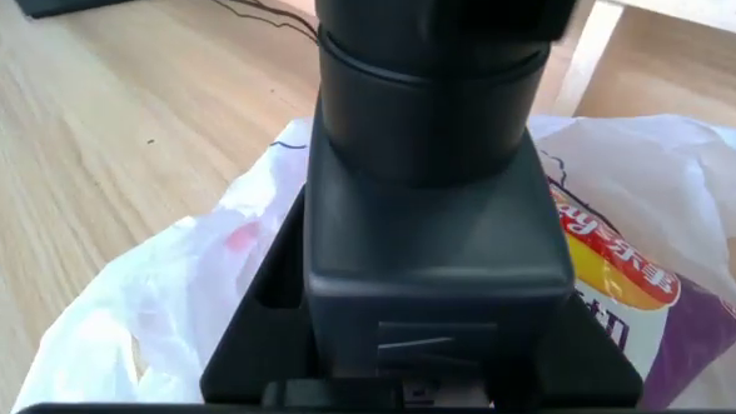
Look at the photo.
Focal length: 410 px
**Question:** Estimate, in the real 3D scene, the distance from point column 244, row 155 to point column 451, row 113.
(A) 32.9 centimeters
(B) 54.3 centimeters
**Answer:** A

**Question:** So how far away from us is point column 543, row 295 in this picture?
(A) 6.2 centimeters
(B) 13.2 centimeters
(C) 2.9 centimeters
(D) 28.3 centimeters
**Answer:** A

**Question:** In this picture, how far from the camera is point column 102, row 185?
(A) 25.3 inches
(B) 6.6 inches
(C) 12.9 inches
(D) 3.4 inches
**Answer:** C

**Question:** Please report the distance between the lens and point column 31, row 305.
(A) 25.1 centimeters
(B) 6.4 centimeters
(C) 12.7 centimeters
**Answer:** A

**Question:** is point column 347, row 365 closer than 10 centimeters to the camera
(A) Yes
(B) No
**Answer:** A

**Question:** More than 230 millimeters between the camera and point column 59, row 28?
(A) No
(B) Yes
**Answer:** B

